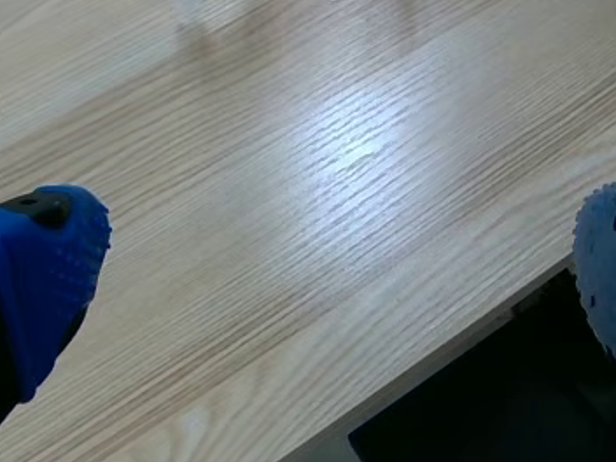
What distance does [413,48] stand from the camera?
33.7 cm

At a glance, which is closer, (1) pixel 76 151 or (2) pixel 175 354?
(2) pixel 175 354

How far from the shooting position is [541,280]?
282mm

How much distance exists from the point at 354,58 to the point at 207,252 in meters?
0.123

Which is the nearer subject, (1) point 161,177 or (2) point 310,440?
(2) point 310,440

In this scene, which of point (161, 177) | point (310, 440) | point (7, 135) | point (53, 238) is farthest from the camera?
point (7, 135)

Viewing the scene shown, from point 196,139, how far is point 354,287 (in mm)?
108

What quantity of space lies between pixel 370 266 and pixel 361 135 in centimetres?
6.6

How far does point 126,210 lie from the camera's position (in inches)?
12.31

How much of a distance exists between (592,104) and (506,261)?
0.090 metres

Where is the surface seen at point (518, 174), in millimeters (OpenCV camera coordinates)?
(91, -25, 299)

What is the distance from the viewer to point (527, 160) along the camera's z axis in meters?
0.302

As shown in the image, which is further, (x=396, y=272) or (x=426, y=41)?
(x=426, y=41)

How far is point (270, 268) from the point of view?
292mm

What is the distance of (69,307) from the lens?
0.105 meters

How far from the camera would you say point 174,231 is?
305mm

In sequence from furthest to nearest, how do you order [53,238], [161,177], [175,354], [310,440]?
[161,177] → [175,354] → [310,440] → [53,238]

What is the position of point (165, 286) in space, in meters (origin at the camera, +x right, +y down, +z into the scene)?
(-0.061, 0.023, 0.293)

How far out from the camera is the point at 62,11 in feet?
1.244

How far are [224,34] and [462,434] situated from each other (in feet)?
1.012

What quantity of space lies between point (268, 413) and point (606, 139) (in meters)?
0.186

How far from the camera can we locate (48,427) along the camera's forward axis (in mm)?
271

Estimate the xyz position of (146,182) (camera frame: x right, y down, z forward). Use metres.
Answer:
(-0.076, -0.023, 0.319)
